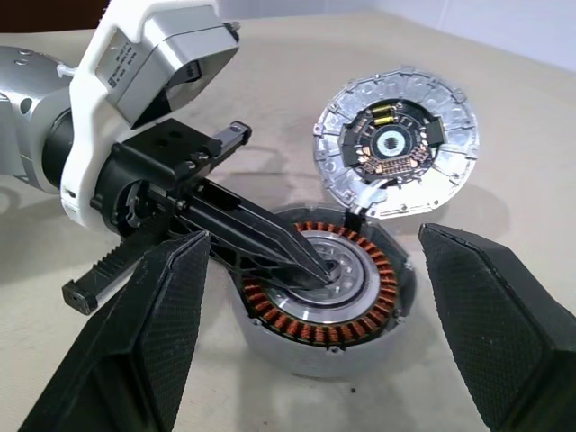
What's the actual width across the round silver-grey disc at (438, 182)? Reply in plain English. From the image, the width of the round silver-grey disc at (438, 182) is estimated at 9 centimetres.
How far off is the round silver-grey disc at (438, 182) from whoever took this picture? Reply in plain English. The round silver-grey disc at (438, 182) is at a depth of 20 centimetres.
